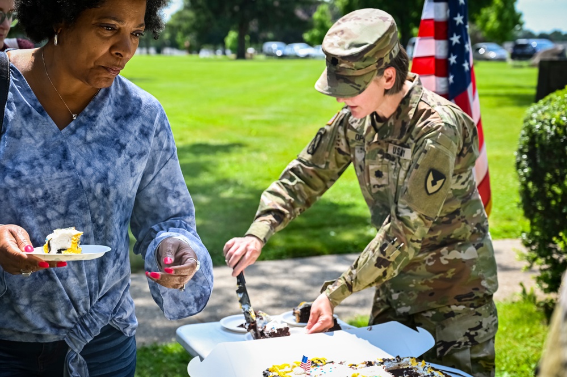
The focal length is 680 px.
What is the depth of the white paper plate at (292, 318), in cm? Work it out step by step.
Edge pixels: (284, 312), (302, 327)
Real size ≈ 10.1 cm
Apparent size = sqrt((302 - 284)^2 + (327 - 312)^2) = 23 px
Distance = focal length * real size / apparent size = 680 * 10.1 / 23 = 298.6 cm
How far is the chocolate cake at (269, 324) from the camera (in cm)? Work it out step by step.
Edge pixels: (246, 328), (287, 323)
Real size ≈ 16.8 cm
Apparent size = sqrt((287 - 246)^2 + (328 - 323)^2) = 41 px
Distance = focal length * real size / apparent size = 680 * 16.8 / 41 = 278.6 cm
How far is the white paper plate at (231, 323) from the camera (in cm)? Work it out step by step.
Edge pixels: (219, 322), (245, 322)
Real size ≈ 11.6 cm
Apparent size = 245 - 219 = 26 px
Distance = focal length * real size / apparent size = 680 * 11.6 / 26 = 303.4 cm
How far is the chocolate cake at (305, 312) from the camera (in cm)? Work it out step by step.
Edge pixels: (292, 312), (340, 324)
Real size ≈ 21.7 cm
Apparent size = sqrt((340 - 292)^2 + (324 - 312)^2) = 49 px
Distance = focal length * real size / apparent size = 680 * 21.7 / 49 = 301.1 cm
